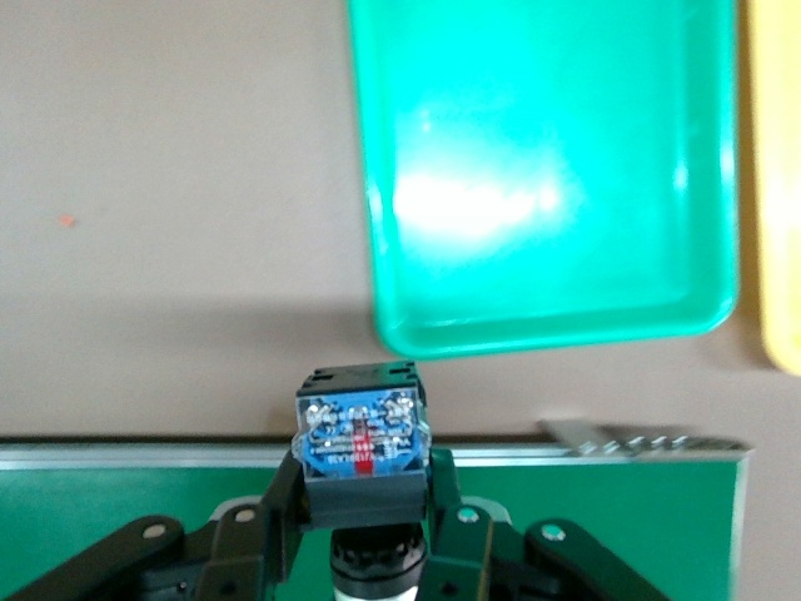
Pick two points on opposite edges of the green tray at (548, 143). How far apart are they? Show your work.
Real size ~ 25.1 cm
Edge pixels: (365, 179), (733, 177)
Size in the image = sqrt((733 - 365)**2 + (179 - 177)**2) = 368 px
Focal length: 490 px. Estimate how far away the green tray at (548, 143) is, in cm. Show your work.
Depth = focal length * real size / size in the image = 490 * 25.1 / 368 = 33.4 cm
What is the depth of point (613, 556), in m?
0.101
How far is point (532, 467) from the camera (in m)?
0.294
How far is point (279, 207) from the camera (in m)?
0.342
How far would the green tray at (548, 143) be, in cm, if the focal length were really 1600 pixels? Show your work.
Depth = focal length * real size / size in the image = 1600 * 25.1 / 368 = 109.1 cm
